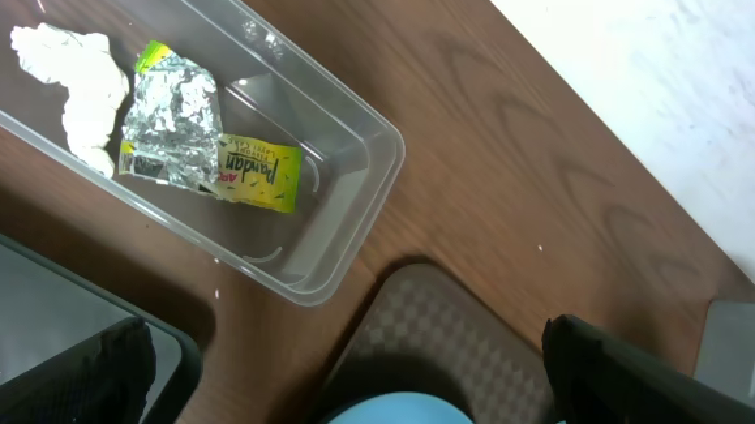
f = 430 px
(1) What's the minimum gripper opening that fits around the silver wrapper? Use centimeters. Number only.
Solution: 6.2
(2) Could you estimate how far the white scrap located at (63,56) is from the camera? Use centimeters. Number only.
Solution: 26.2
(3) What's the depth to the silver wrapper? Use centimeters. Number only.
Solution: 29.0
(4) Please estimate the real-world length of the silver wrapper, taking its longest visible dimension. Use centimeters. Number only.
Solution: 8.8
